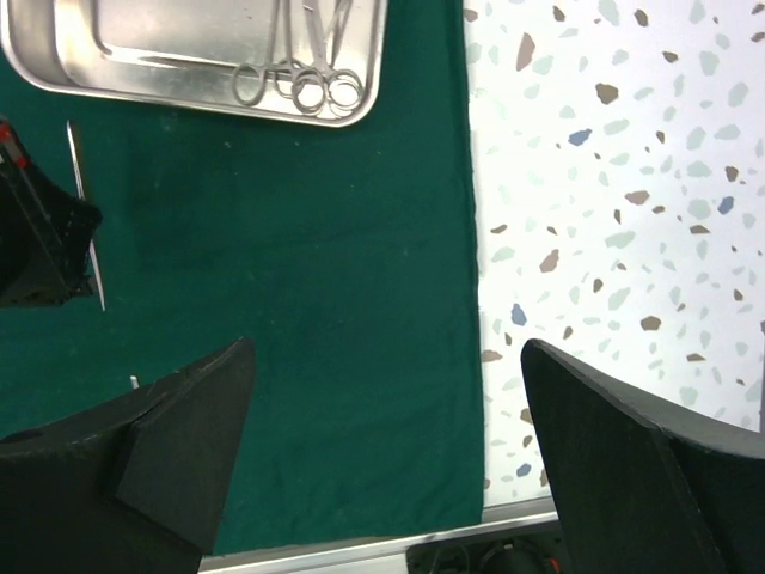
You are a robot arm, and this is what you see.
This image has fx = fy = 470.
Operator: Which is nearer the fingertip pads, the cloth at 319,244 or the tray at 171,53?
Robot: the cloth
